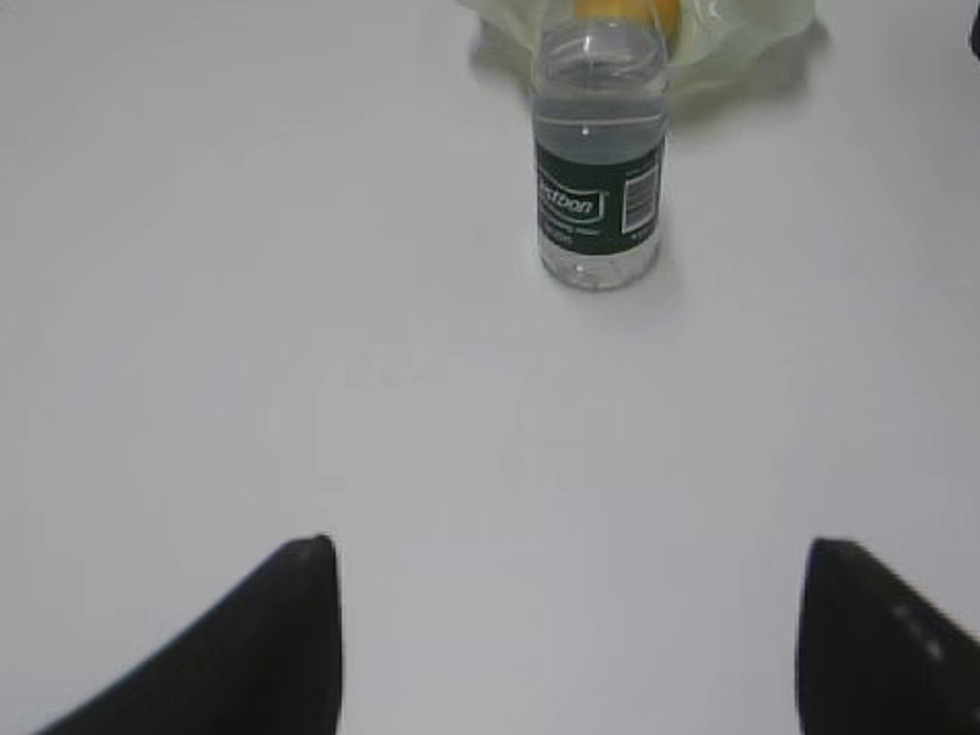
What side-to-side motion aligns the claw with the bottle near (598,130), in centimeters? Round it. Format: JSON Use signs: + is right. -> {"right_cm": 2}
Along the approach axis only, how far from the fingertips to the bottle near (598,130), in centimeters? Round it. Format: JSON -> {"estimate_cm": 32}
